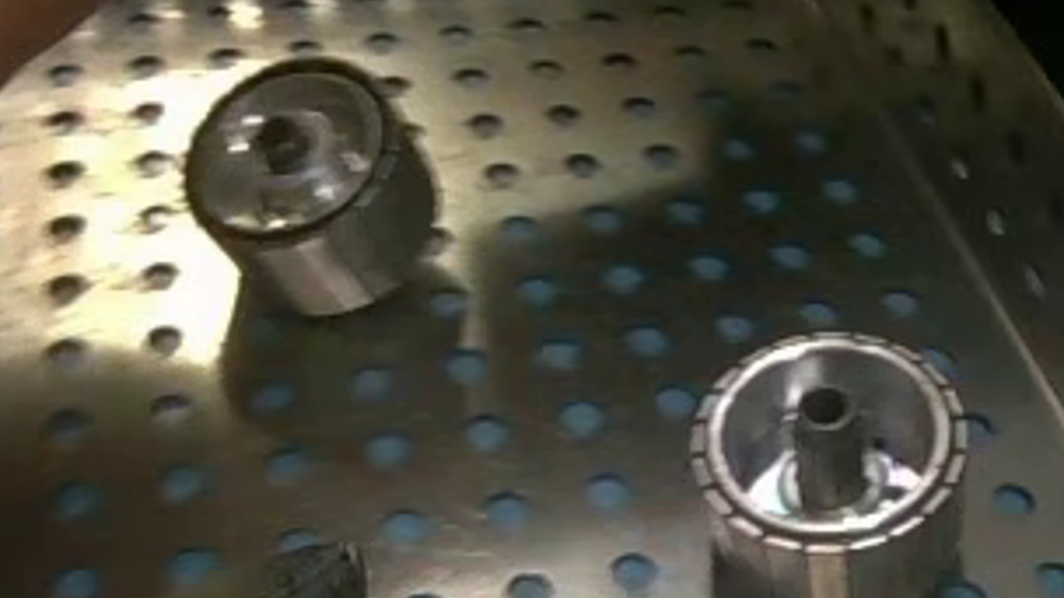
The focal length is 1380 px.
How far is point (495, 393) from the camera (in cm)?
21.5
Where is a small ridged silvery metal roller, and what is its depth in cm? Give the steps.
Pixel: (831, 438)
Endpoints: (698, 480), (960, 480)
Size in the image = 960 - 698 = 262 px
Physical size ≈ 3.4 cm
Distance = focal length * physical size / size in the image = 1380 * 3.4 / 262 = 17.9 cm
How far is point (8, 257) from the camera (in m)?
0.23
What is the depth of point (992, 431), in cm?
21.3
